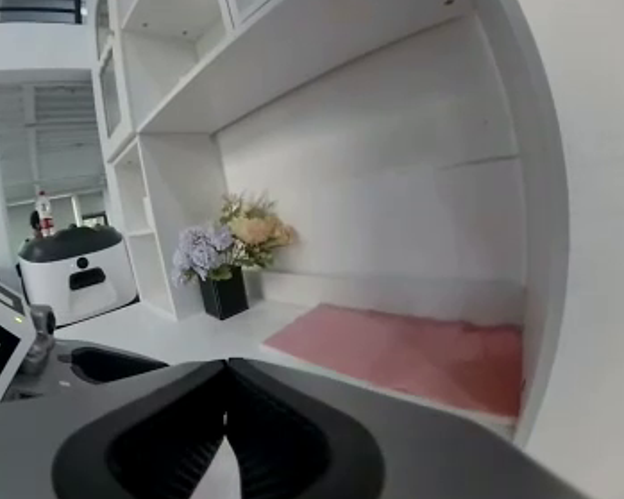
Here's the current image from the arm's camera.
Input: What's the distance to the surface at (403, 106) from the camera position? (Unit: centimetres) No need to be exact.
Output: roughly 45 cm
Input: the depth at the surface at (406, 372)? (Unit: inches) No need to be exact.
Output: roughly 14 in
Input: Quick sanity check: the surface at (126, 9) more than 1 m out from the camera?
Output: no
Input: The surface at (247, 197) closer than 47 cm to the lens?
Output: no
